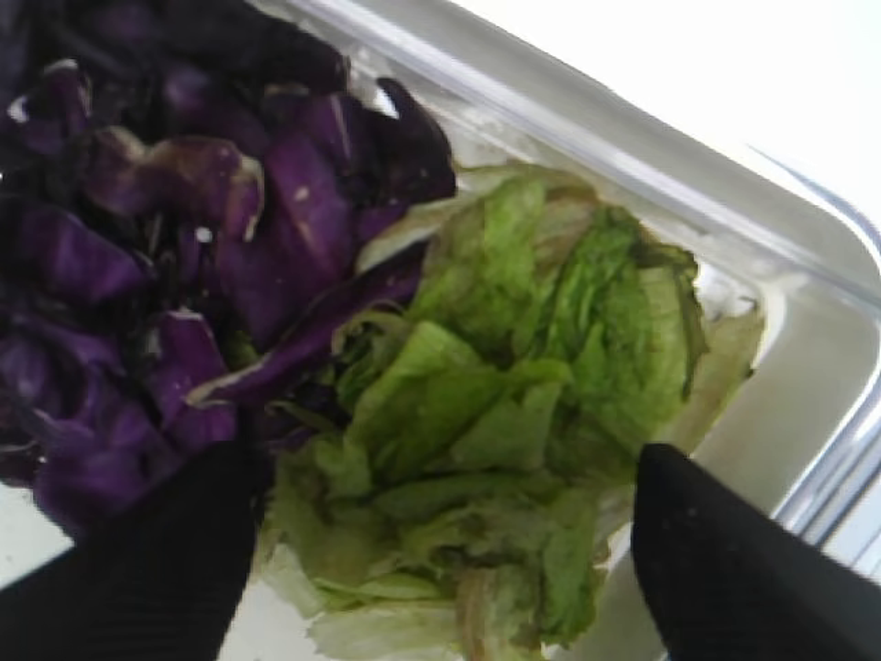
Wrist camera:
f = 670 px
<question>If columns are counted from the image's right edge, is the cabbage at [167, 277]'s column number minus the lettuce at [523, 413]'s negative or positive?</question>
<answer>Positive</answer>
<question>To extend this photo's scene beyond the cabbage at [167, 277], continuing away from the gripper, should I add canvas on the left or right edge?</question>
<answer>Left</answer>
